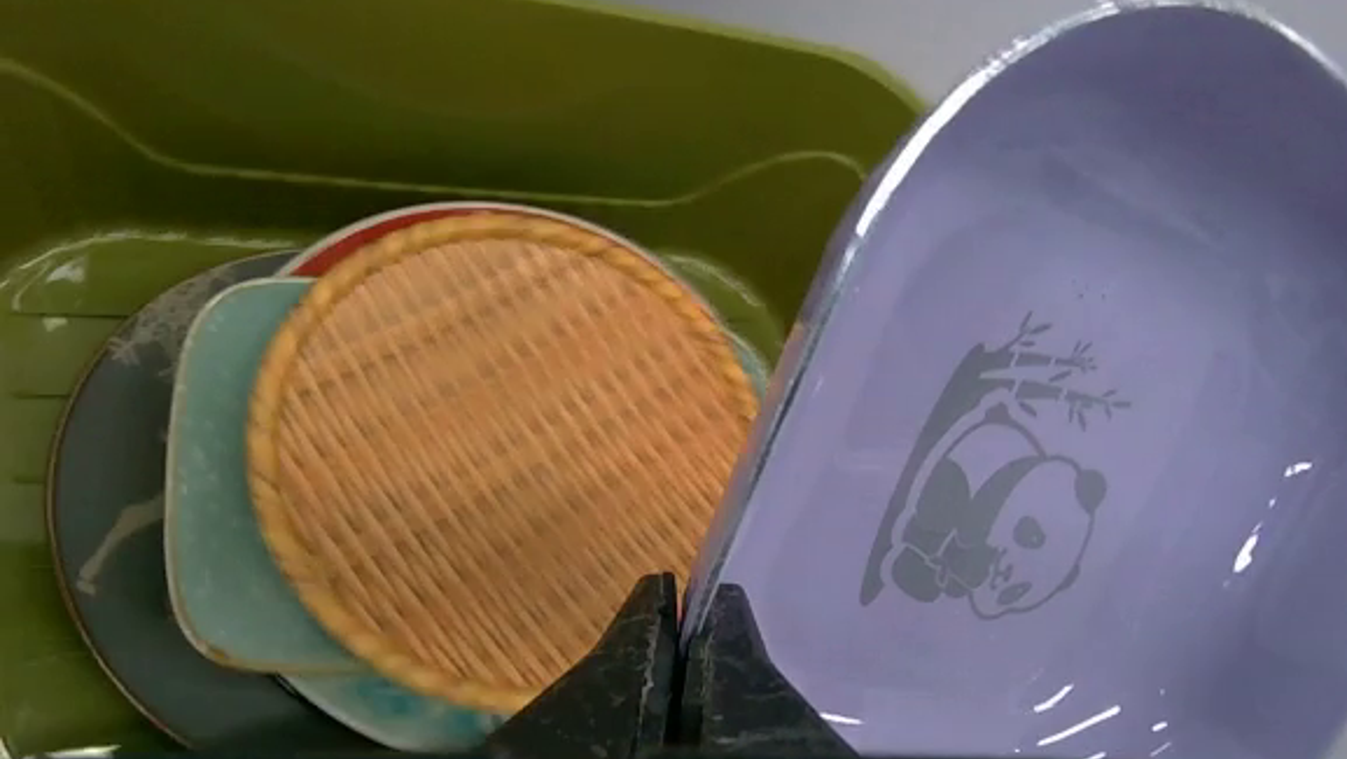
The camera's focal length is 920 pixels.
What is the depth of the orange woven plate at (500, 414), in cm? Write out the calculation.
Real size ≈ 17.1 cm
Edge pixels: (299, 593), (677, 281)
Apparent size = √((677 - 299)² + (593 - 281)²) = 490 px
Distance from the camera = focal length × real size / apparent size = 920 × 17.1 / 490 = 32.1 cm
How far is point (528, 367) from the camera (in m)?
0.310
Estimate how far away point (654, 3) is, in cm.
37.6
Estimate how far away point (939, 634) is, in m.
0.178
